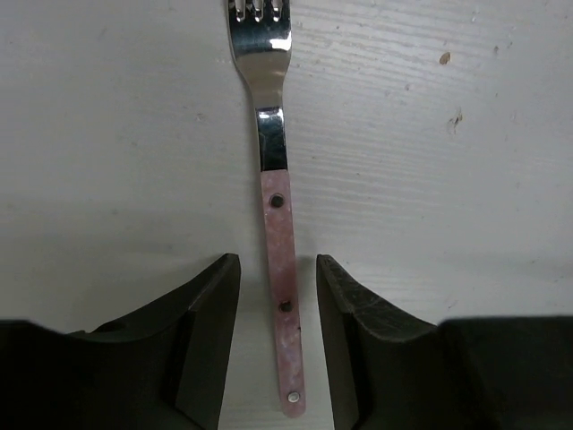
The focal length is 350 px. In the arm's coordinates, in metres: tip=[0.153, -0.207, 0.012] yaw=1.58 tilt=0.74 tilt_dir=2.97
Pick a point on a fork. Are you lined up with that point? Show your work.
Fork: at (277, 224)
Spot straight below the gripper: (275, 258)
Offset right in the image: about 0.001 m
Offset up in the image: about 0.015 m
Image right, in the arm's axes = (cos(yaw), sin(yaw)) = (cos(1.58), sin(1.58)) = (-0.009, 1.000)
Image up, in the arm's axes = (-sin(yaw), cos(yaw)) = (-1.000, -0.009)
Move = offset right * image right + offset up * image up = 0.001 * (-0.009, 1.000) + 0.015 * (-1.000, -0.009) = (-0.015, 0.001) m
Goal = tip + move = (0.153, -0.207) + (-0.015, 0.001) = (0.138, -0.206) m
Distance to move = sqrt((-0.015)^2 + 0.001^2) = 0.015 m
Lined up (within 0.02 m)? 0.015 < 0.02, so yes
